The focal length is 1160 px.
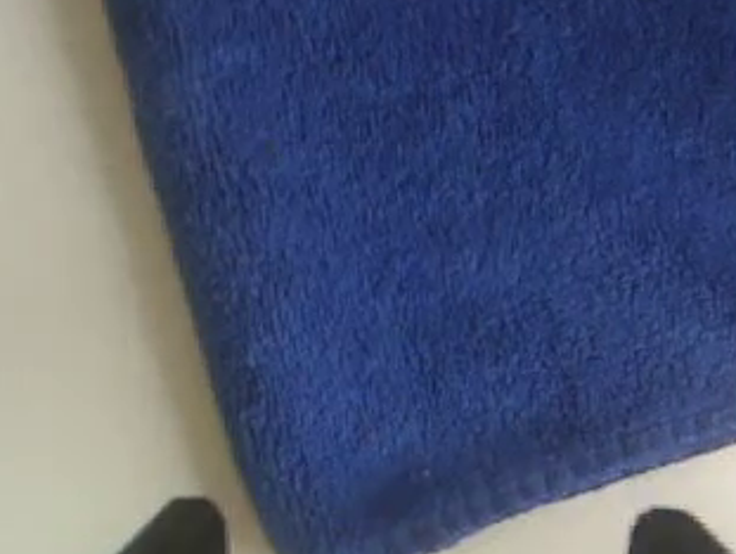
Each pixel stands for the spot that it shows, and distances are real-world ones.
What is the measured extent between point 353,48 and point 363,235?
0.027 meters

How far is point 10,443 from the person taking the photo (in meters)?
0.169

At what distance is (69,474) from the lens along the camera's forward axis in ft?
0.562

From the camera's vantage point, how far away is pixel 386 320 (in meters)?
0.174

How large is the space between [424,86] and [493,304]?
1.36 inches

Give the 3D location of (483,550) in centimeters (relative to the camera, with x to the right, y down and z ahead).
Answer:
(1.9, 4.5, 19.0)

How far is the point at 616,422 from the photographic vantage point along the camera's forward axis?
0.183 m

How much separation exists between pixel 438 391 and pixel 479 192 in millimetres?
31

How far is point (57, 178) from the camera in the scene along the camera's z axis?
166 mm

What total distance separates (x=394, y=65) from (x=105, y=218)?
0.047 metres

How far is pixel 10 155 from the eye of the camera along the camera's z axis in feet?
0.539

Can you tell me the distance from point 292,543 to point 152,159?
0.059 meters

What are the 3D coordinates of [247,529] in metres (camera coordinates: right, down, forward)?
(-0.018, 0.039, 0.180)

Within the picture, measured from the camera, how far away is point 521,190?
0.575 feet

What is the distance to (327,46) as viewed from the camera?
16.6 cm

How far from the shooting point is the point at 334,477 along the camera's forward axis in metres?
0.173

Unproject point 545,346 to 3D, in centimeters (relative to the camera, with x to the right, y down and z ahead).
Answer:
(2.8, 1.1, 18.0)

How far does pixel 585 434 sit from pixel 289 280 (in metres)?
0.053
